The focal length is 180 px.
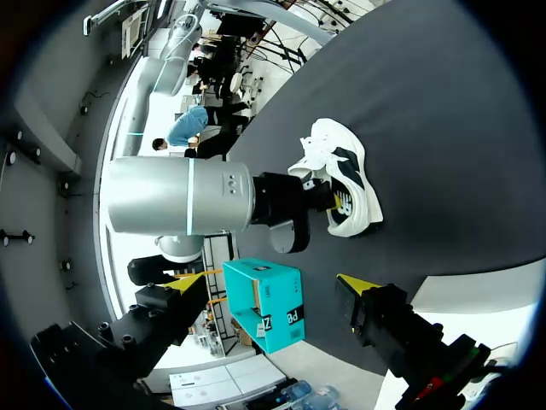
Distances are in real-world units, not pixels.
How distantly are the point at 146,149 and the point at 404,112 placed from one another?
148.50 inches

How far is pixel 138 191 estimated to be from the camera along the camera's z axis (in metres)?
0.150

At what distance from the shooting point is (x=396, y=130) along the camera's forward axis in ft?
0.897

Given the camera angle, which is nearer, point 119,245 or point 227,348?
point 119,245

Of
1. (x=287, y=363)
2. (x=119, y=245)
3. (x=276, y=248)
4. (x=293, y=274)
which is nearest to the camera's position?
(x=276, y=248)

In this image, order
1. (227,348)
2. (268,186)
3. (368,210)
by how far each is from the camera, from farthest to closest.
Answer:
(227,348)
(368,210)
(268,186)

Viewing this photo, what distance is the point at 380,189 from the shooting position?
32.5 centimetres

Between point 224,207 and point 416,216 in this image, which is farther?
point 416,216

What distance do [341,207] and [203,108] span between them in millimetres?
2580

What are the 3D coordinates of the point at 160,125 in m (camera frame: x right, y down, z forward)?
(-2.272, -1.727, 2.901)

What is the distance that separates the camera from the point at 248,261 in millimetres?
780

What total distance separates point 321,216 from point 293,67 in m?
1.833

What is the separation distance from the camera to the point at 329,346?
0.430 meters

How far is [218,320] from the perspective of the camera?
308.2 centimetres

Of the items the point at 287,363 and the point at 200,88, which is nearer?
the point at 287,363

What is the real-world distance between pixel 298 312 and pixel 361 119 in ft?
1.970

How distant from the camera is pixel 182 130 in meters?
2.164

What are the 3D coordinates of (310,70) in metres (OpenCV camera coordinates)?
(0.127, -0.457, 0.455)

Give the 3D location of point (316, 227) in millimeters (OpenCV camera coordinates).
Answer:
(128, 52, 497)

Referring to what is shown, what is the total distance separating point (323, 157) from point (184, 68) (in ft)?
1.787

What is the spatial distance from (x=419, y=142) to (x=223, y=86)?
335.6 cm

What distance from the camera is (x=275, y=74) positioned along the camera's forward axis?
197.3 centimetres

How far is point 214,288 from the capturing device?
311.4 centimetres
